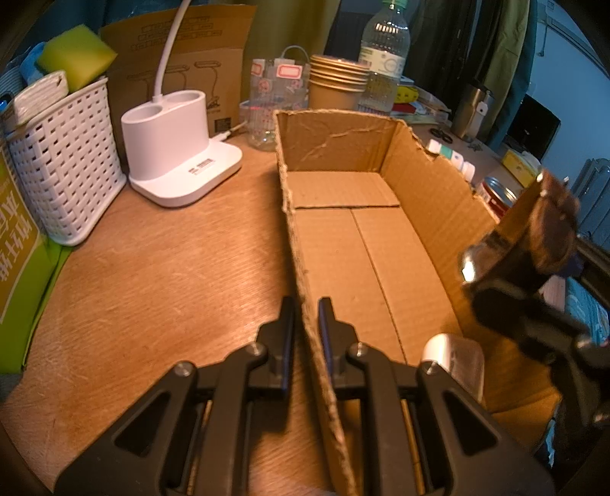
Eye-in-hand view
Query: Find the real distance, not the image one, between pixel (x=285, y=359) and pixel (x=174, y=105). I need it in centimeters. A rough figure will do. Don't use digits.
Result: twenty-one centimetres
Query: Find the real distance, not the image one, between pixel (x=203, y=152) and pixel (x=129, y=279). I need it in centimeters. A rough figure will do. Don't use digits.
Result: fifteen centimetres
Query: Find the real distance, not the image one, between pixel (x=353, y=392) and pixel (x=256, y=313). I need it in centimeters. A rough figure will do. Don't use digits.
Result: eight centimetres
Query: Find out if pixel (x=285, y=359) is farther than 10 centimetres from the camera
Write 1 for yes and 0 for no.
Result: 0
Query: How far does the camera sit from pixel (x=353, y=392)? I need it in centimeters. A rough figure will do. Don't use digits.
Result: seven centimetres
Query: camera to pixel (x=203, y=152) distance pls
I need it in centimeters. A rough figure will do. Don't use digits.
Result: twenty-one centimetres
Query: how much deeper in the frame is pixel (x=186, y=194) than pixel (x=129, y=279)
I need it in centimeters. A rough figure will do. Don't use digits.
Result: four centimetres
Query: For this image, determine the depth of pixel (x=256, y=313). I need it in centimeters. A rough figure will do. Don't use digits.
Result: thirteen centimetres
